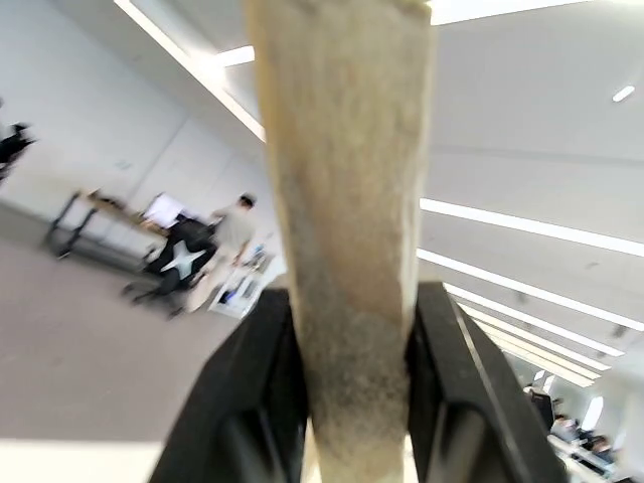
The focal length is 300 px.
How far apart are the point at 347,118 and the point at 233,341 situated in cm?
4.8

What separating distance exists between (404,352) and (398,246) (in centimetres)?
2.3

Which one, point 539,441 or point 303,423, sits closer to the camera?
point 539,441

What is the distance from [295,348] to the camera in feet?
0.210

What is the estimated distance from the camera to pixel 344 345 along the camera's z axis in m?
0.063

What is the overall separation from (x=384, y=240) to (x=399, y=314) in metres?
0.015

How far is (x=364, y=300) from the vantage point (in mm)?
59

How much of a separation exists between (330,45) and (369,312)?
46mm

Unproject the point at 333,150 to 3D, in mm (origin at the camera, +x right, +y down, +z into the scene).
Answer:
(0, -19, 52)

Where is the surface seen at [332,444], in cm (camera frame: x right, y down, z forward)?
(0.0, 4.5, 7.4)

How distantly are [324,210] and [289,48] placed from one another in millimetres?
26

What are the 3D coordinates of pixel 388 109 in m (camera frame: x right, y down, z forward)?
(0.009, -0.025, 0.051)

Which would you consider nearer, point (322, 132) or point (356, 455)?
point (322, 132)

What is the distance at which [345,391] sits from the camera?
2.63 inches

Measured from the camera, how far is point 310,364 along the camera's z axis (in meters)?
0.065

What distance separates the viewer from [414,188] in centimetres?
5.6

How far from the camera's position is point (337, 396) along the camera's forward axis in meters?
0.067

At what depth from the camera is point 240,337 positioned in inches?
2.45

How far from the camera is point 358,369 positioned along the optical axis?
6.5cm
